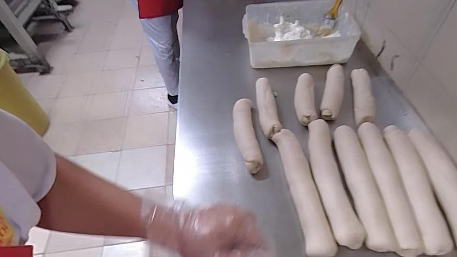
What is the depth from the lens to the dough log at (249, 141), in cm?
67.0
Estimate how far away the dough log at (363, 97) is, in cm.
74.2
